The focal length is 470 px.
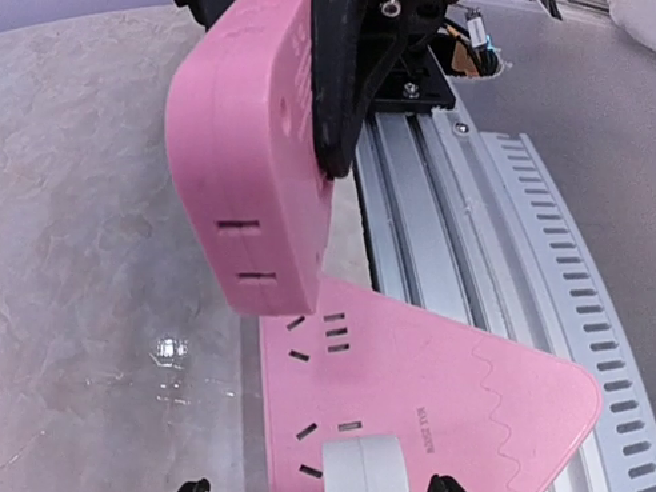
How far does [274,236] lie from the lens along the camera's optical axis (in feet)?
0.24

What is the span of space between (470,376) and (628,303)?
5.71 inches

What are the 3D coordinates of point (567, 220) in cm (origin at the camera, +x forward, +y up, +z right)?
(26.0, 1.6, 14.5)

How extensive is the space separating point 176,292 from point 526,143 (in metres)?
0.25

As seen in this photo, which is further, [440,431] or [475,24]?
[475,24]

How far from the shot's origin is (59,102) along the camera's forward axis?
320mm

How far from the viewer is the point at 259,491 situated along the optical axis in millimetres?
158

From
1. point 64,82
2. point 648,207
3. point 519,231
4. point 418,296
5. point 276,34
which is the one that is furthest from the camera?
point 64,82

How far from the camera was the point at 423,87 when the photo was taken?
330 millimetres

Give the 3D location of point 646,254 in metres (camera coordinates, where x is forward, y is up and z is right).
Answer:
(0.249, -0.003, 0.199)

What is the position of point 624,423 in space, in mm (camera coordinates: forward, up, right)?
(178, -80, 139)

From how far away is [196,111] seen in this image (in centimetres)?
6.4

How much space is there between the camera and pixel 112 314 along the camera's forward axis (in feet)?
0.67

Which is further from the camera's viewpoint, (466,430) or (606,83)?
(606,83)

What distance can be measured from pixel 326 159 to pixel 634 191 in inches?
11.42

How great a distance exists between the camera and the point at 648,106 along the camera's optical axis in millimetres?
379

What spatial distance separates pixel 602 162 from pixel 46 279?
0.37 meters

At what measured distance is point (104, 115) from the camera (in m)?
0.31

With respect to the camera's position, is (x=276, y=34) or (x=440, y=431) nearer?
(x=276, y=34)

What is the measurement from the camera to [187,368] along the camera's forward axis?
0.19 metres

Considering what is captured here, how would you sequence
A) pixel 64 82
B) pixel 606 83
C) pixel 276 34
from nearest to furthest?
pixel 276 34, pixel 64 82, pixel 606 83

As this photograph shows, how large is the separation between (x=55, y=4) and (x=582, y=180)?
0.63 m

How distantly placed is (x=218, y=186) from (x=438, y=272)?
178 mm
